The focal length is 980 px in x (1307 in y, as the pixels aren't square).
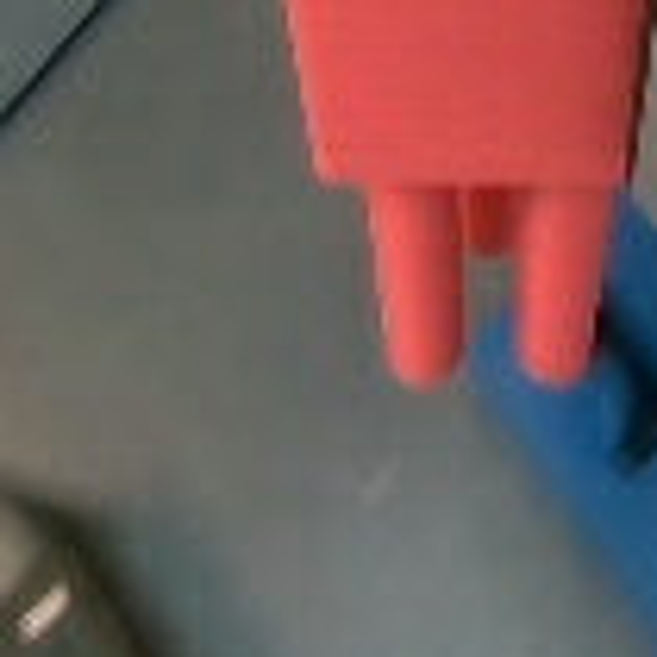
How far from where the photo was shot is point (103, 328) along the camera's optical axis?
0.49m

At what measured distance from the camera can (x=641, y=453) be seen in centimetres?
40.6

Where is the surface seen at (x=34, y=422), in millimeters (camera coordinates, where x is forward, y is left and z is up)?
(493, 136, -32)

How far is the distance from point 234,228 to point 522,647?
200 millimetres

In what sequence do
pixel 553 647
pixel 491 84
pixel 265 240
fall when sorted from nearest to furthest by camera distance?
pixel 491 84, pixel 553 647, pixel 265 240

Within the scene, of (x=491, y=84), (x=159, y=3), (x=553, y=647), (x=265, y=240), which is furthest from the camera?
(x=159, y=3)

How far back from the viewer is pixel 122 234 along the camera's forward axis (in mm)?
501

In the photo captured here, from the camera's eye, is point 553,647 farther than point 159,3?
No

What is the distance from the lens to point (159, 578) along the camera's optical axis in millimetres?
462

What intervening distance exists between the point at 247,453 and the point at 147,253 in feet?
0.31

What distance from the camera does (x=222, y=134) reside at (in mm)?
498

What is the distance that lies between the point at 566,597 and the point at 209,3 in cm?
28.7

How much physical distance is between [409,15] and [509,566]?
32.5 cm

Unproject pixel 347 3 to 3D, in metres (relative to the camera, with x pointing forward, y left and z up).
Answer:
(0.120, -0.002, 0.030)

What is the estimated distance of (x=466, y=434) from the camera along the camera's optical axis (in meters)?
0.44

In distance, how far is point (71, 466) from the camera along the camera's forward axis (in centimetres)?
48.4

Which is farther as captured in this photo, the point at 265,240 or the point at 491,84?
the point at 265,240

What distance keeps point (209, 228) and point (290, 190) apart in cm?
4.2

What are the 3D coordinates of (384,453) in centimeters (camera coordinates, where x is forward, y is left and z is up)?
(44.4, -2.6, -4.1)

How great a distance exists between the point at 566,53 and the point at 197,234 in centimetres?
38.2

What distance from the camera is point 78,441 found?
485 mm

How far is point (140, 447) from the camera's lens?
0.48 metres
